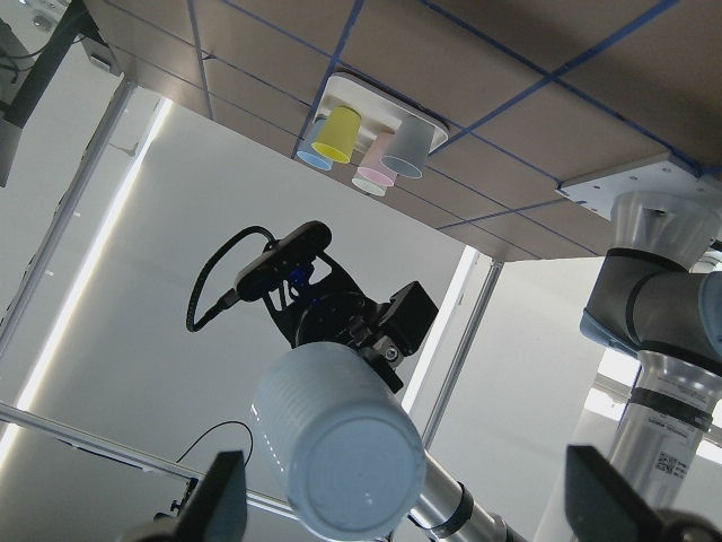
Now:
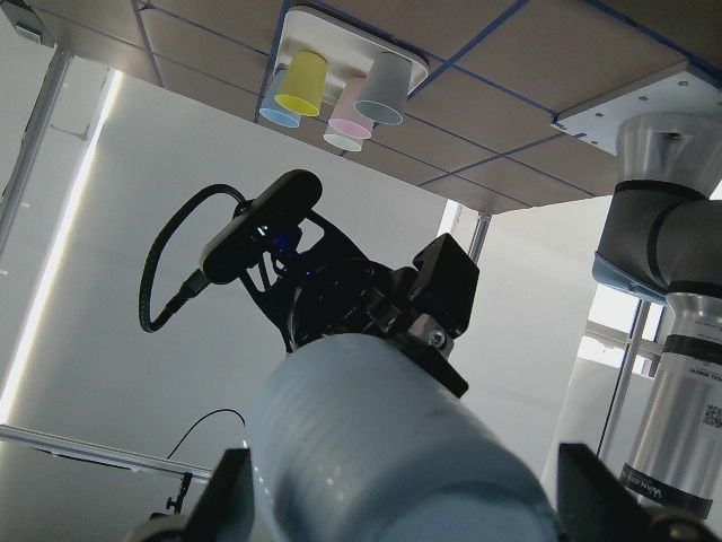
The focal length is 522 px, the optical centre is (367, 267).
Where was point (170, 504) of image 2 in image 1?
[175, 506]
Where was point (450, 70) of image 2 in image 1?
[468, 136]
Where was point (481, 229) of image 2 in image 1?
[493, 275]
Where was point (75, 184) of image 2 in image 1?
[119, 196]
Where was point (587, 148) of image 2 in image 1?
[588, 213]
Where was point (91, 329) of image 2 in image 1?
[117, 332]
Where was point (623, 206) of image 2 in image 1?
[611, 269]
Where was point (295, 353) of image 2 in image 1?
moved
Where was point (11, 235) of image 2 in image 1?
[62, 240]
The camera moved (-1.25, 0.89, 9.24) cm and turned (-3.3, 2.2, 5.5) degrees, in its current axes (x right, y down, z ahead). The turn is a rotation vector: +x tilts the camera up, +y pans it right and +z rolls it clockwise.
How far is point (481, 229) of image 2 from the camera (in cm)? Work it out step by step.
In image 1: (493, 275)
Lens distortion: small
With the camera's turn undone = (493, 275) rotated by (3.3, -2.2, -5.5) degrees = (471, 234)
Shift in x = 471 - 481 = -10 px
Pixels from centre = 471 - 367 = 104 px
Depth = (focal length · move right - pixels from centre · move ahead) / shift = (522 · (-1.25) - 104 · 9.24) / (-10) = (-652.5 - 960.96) / (-10) = -1613.46 / (-10) = 161.3 cm
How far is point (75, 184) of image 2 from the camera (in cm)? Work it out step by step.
In image 1: (119, 196)
Lens distortion: small
With the camera's turn undone = (119, 196) rotated by (3.3, -2.2, -5.5) degrees = (84, 189)
Shift in x = 84 - 75 = 9 px, too small to triangulate
Depth ≈ 211.3 cm
